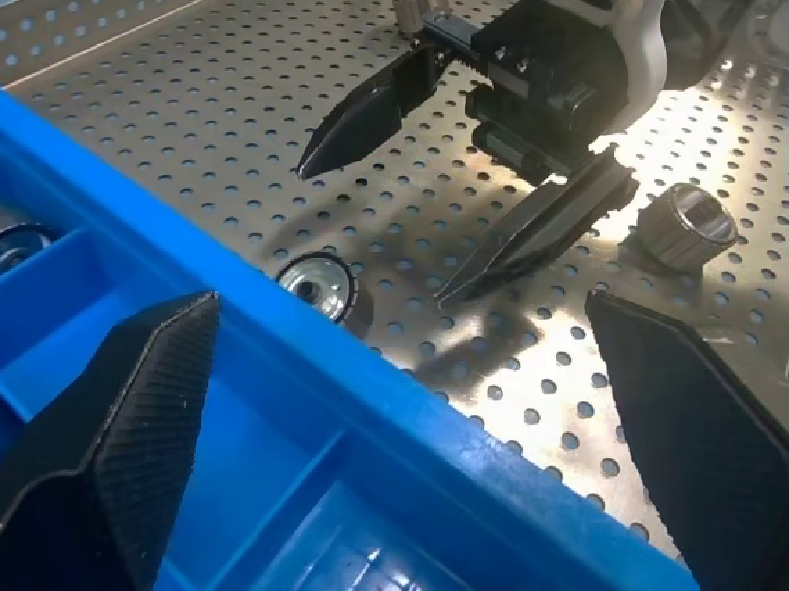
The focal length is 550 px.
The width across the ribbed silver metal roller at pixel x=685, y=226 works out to 3.9 cm.
